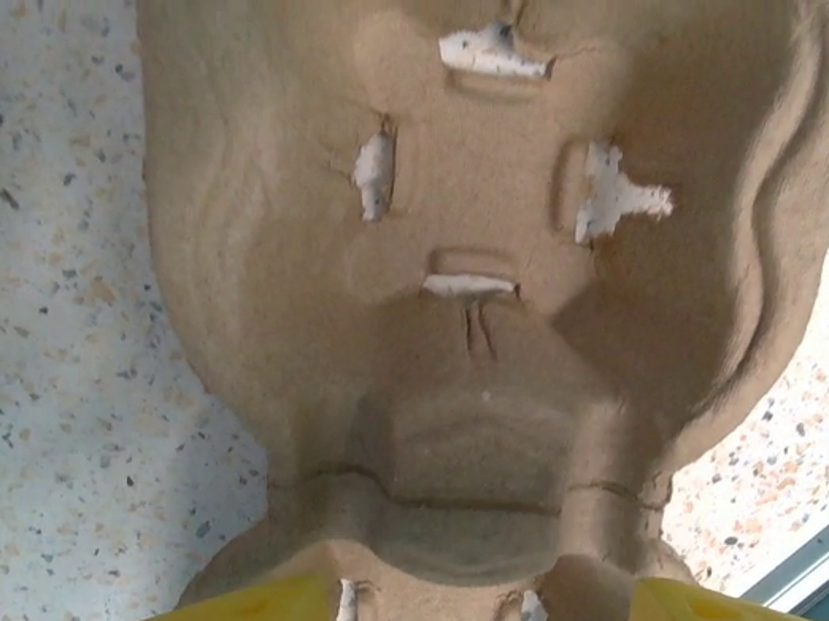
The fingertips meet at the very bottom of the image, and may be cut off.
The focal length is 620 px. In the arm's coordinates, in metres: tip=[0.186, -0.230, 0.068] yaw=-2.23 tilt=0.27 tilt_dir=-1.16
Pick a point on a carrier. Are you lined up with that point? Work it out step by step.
Carrier: pixel (486, 316)
Where the gripper would land: (469, 562)
Error right in the picture ≈ 0.006 m
Error up in the picture ≈ 0.038 m
Picture right, in the arm's axes = (cos(yaw), sin(yaw)) = (cos(-2.23), sin(-2.23)) = (-0.612, -0.790)
Picture up, in the arm's axes = (-sin(yaw), cos(yaw)) = (0.790, -0.612)
Move = error right × picture right + error up × picture up = 0.006 × (-0.612, -0.790) + 0.038 × (0.790, -0.612) = (0.026, -0.028) m
Target = tip + move = (0.186, -0.230) + (0.026, -0.028) = (0.212, -0.258) m
Length of the move = √(0.026² + (-0.028)²) = 0.038 m
Lined up (within 0.02 m)? 0.038 ≥ 0.02, so no
